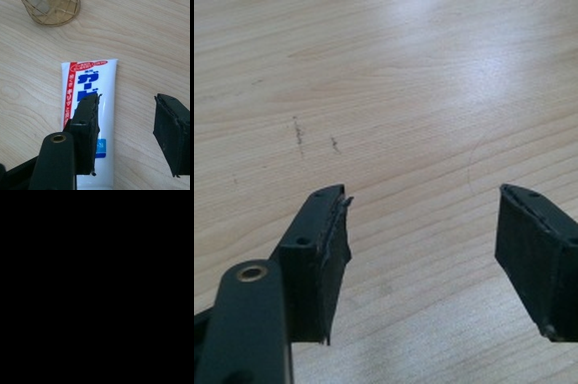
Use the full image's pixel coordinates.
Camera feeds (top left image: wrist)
When the toothpaste tube at 89,80 and pixel 84,146 are compared by camera distance, the farther is the toothpaste tube at 89,80.
The toothpaste tube at 89,80 lies at a distance from pixel 84,146 of about 105mm.
The actual distance between pixel 70,84 and pixel 106,28 is close to 104mm.
Measured from the camera, the farther of pixel 70,84 and pixel 106,28 is pixel 106,28.
From the look of it, pixel 35,154 is 169mm from the camera.
The z-distance from the camera to pixel 136,160 is 156mm.
When pixel 177,86 and pixel 73,130 are compared by camera distance, the farther is pixel 177,86.
